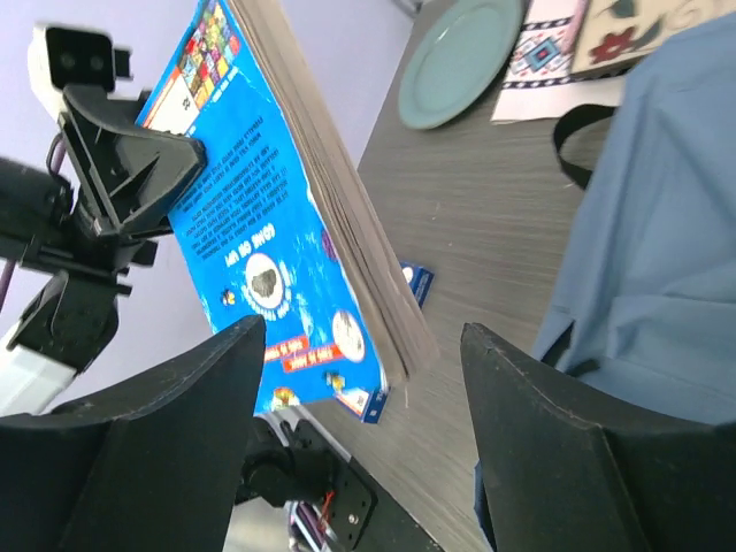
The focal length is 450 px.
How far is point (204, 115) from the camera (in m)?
0.23
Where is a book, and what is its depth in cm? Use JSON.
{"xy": [280, 235], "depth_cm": 21.2}
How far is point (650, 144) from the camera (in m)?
0.28
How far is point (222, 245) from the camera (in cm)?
24.5
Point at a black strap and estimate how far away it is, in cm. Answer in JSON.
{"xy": [587, 114], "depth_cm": 43.3}
